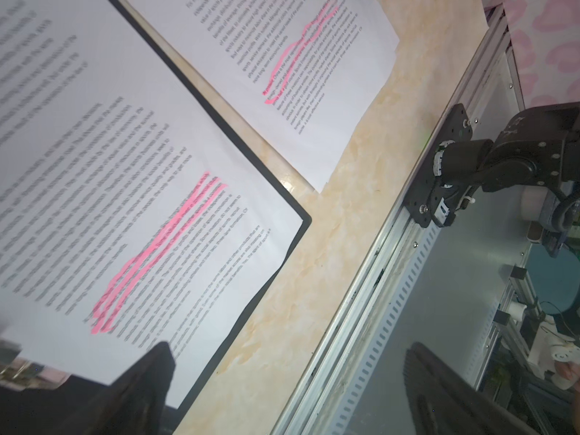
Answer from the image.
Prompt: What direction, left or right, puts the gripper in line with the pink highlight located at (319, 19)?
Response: right

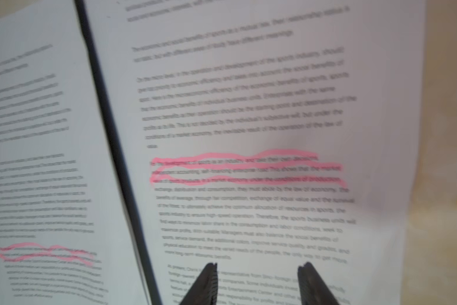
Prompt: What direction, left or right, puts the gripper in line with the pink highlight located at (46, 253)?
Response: left

